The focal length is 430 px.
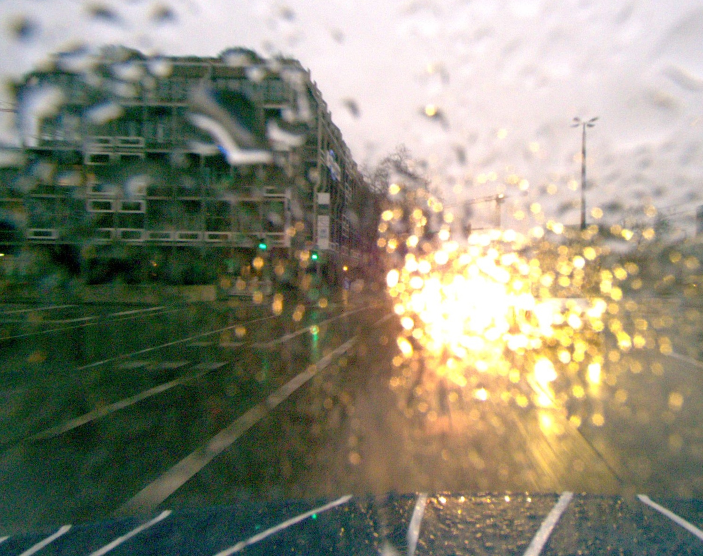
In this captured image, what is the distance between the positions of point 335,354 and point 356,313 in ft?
28.1

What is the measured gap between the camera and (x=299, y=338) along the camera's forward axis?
464 inches

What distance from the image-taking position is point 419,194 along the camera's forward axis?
46.4 m

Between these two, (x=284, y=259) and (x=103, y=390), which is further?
(x=284, y=259)

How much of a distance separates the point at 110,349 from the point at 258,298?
761 inches

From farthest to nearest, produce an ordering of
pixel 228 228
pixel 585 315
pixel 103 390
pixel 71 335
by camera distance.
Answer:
1. pixel 228 228
2. pixel 71 335
3. pixel 585 315
4. pixel 103 390

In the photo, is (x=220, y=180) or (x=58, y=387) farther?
(x=220, y=180)

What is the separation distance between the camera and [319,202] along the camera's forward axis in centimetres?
4018

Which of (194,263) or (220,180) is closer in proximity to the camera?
(220,180)

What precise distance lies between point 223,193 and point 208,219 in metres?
6.12

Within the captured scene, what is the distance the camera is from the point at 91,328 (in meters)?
14.5

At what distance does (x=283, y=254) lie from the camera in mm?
39882

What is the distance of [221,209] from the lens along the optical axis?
134 feet

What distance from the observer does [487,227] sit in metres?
33.6

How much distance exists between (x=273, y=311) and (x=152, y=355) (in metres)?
9.38

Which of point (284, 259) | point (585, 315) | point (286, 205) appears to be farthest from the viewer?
point (284, 259)

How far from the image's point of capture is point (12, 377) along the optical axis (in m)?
8.34

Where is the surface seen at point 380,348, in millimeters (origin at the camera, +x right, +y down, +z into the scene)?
(760, 1600, 9758)

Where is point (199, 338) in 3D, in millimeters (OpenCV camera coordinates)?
(-3844, 1598, 12200)

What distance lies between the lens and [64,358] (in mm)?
9967

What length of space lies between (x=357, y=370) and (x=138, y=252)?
39107 millimetres

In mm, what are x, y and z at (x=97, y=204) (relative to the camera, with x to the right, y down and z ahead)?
(-21732, -6472, 42499)

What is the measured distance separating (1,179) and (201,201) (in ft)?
66.1
